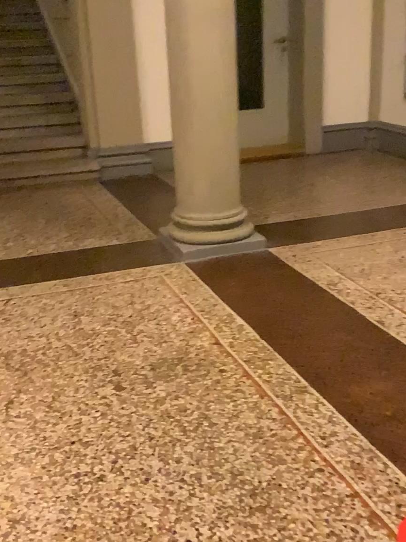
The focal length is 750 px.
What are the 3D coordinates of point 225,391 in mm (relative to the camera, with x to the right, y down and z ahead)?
(86, 460, 2852)

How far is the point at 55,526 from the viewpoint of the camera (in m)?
2.13

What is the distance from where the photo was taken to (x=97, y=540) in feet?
6.79

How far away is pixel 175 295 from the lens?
380 centimetres

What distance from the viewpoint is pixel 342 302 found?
363 cm

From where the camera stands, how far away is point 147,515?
2.17 metres

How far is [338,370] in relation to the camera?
117 inches

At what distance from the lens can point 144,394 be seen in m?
2.85

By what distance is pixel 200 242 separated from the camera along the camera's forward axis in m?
4.38

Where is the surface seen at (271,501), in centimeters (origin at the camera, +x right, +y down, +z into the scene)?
(20, 68, 220)

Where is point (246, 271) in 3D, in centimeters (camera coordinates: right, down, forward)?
(24, 0, 411)

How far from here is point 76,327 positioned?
3.47m

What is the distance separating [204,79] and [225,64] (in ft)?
0.48

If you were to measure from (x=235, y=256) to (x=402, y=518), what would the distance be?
2.40 meters
